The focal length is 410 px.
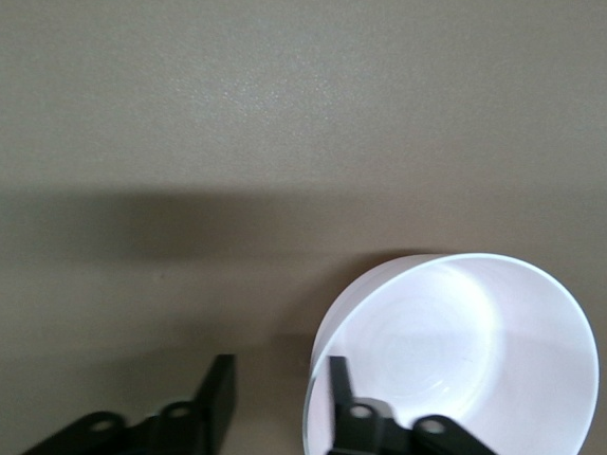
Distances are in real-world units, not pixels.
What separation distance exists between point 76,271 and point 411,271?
134mm

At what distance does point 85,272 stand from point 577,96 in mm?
230

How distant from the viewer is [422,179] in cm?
18.1

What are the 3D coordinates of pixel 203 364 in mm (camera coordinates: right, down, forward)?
(-44, 60, 180)

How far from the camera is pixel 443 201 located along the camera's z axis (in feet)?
0.606

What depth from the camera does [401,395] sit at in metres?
0.195

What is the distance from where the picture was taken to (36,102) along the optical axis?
0.152 meters

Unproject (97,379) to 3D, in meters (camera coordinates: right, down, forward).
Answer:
(-0.087, 0.064, 0.174)

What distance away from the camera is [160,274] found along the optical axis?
17.0 centimetres

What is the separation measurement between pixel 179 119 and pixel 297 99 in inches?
1.88

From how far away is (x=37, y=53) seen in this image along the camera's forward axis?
5.87 inches

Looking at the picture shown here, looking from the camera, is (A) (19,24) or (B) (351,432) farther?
(A) (19,24)

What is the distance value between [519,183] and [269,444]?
0.169 meters

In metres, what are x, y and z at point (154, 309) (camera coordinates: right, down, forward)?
(-0.062, 0.034, 0.173)

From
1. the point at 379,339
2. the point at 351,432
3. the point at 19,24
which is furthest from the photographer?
the point at 379,339

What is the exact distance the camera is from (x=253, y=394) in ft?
0.612

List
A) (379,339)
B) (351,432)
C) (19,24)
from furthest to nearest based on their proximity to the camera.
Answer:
(379,339) → (19,24) → (351,432)

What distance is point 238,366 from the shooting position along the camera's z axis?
183 mm

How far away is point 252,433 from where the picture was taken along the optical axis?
7.46 inches

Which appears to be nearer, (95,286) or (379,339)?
(95,286)

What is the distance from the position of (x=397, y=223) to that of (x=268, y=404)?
4.00 inches

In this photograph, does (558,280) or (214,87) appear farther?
(558,280)
